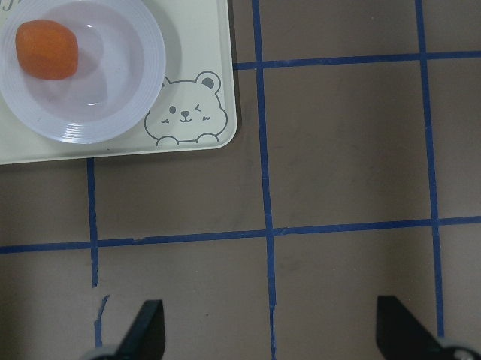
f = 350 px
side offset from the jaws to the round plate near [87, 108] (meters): 0.227 left
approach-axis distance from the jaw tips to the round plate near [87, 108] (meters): 0.339
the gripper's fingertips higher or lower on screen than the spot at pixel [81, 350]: higher
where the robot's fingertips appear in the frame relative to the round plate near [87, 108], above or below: below
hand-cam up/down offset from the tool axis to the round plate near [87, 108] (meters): 0.121 up
